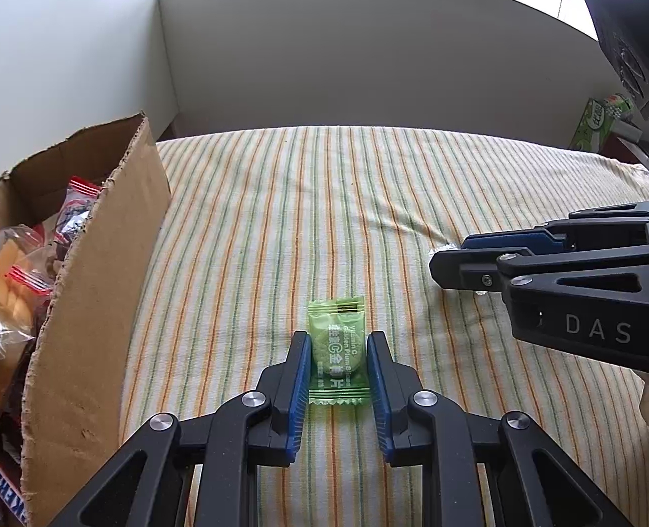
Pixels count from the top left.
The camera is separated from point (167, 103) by 536 mm.
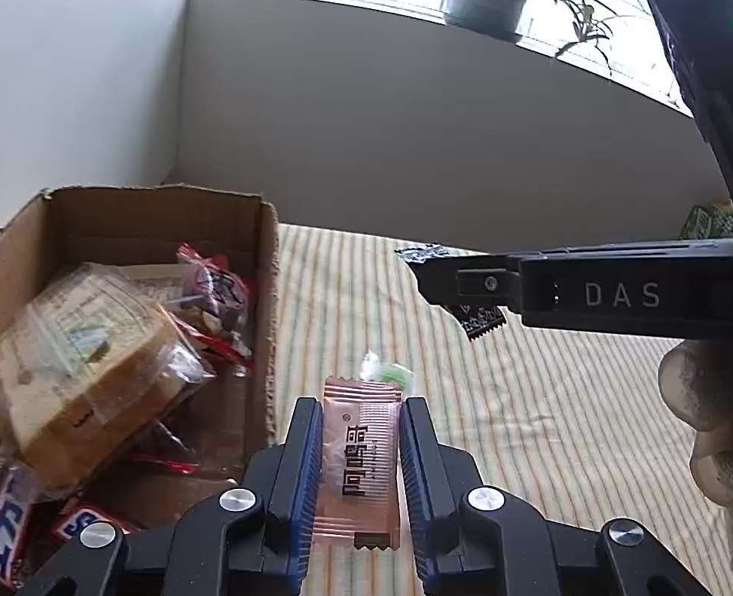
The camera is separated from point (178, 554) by 62 mm.
